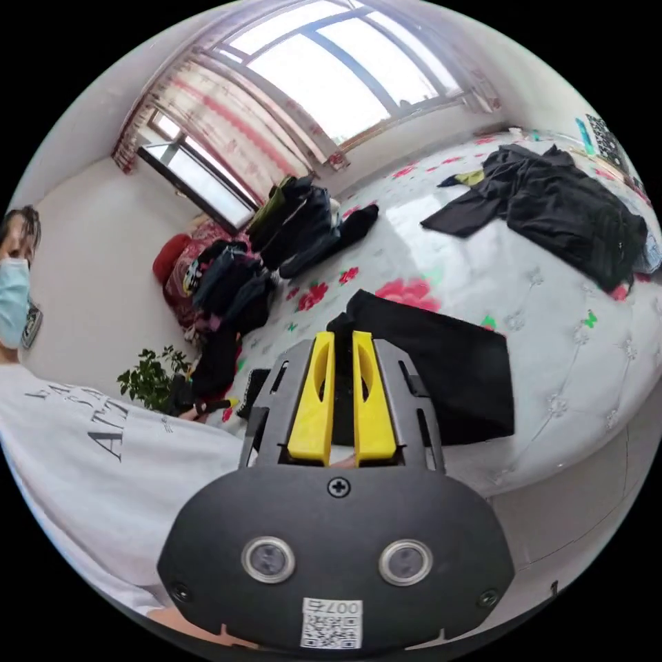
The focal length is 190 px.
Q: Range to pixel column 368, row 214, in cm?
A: approx. 79.2 cm
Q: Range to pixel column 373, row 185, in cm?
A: approx. 137.9 cm
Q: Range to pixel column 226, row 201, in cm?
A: approx. 172.6 cm
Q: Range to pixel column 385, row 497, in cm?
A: approx. 4.1 cm
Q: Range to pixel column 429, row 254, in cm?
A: approx. 49.1 cm
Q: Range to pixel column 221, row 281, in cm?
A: approx. 93.7 cm
